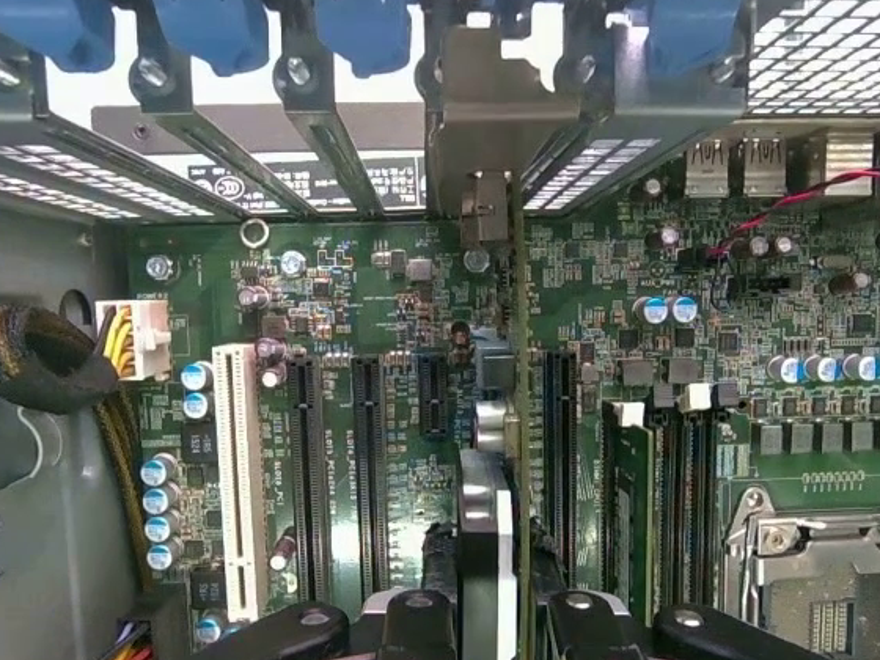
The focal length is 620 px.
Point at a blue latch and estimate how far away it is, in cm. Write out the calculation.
Location: (355, 16)
Edges: (318, 27), (409, 27)
Span in the image = 409 − 318 = 91 px
Physical span ≈ 1.1 cm
Depth = focal length × physical span / span in the image = 620 × 1.1 / 91 = 7.5 cm
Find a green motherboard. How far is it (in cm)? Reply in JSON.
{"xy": [346, 289], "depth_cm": 19.8}
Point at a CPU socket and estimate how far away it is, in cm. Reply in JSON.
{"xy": [835, 574], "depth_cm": 21.0}
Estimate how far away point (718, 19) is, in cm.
7.7
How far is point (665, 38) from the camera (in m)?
0.080
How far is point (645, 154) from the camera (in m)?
0.116
